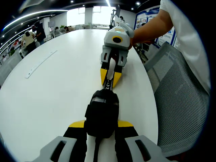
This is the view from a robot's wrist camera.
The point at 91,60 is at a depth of 0.314 m.
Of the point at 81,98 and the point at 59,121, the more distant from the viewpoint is the point at 81,98.
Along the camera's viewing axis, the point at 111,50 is 0.214 m out.
